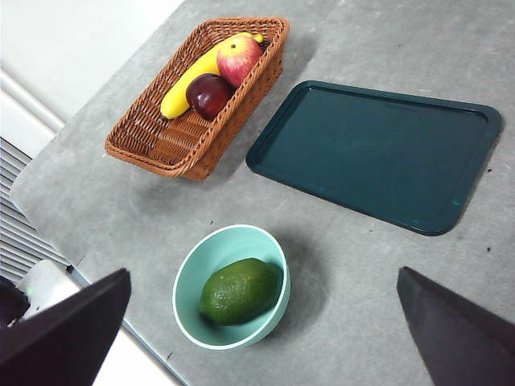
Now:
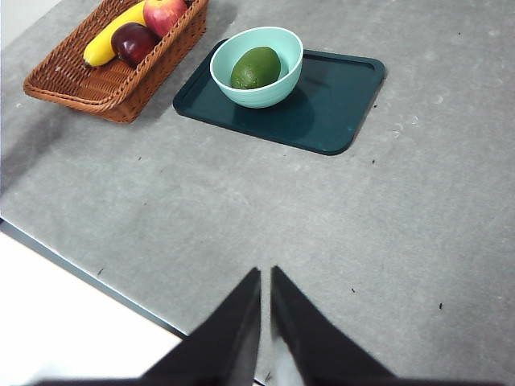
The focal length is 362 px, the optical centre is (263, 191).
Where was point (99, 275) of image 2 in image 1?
[168, 359]
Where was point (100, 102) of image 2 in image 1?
[172, 167]
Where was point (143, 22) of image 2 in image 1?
[217, 72]
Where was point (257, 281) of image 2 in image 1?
on the gripper
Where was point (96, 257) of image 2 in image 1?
[166, 337]
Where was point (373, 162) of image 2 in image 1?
[489, 250]
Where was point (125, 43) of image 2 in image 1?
[199, 96]
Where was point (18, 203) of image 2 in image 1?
[98, 264]
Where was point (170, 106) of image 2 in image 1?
[243, 162]
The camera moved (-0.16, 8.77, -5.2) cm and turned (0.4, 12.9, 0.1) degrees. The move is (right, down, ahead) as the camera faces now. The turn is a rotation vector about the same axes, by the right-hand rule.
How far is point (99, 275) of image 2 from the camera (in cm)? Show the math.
In image 1: (168, 359)
Lens distortion: small
Corrected for the turn = (168, 359) rotated by (-0.4, -12.9, -0.1) degrees = (74, 378)
Shift in y = 378 − 275 = 103 px
Pixels from centre = 378 − 191 = 187 px
Depth = (focal length × move down − pixels from centre × move ahead) ÷ shift = (362 × 8.77 − 187 × (-5.2)) ÷ 103 = (3174.74 − (-972.4)) ÷ 103 = 4147.14 ÷ 103 = 40.3 cm
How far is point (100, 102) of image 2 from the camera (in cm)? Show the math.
In image 1: (172, 167)
Lens distortion: small
Corrected for the turn = (172, 167) rotated by (-0.4, -12.9, -0.1) degrees = (78, 168)
Shift in y = 168 − 102 = 66 px
Pixels from centre = 168 − 191 = -23 px
Depth = (focal length × move down − pixels from centre × move ahead) ÷ shift = (362 × 8.77 − (-23) × (-5.2)) ÷ 66 = (3174.74 − 119.6) ÷ 66 = 3055.14 ÷ 66 = 46.3 cm
